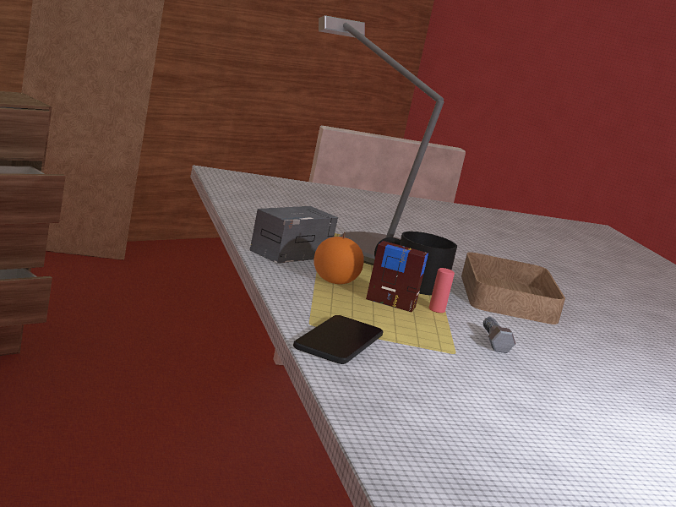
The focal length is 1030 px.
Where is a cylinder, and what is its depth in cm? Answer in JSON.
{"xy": [441, 290], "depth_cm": 153.9}
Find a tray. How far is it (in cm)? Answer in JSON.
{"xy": [515, 280], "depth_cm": 179.4}
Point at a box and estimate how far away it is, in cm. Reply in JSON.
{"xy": [396, 275], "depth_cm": 152.0}
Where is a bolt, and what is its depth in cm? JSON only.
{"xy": [498, 335], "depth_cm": 142.5}
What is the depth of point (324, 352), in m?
1.274
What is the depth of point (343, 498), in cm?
250.7
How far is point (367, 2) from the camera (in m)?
4.629
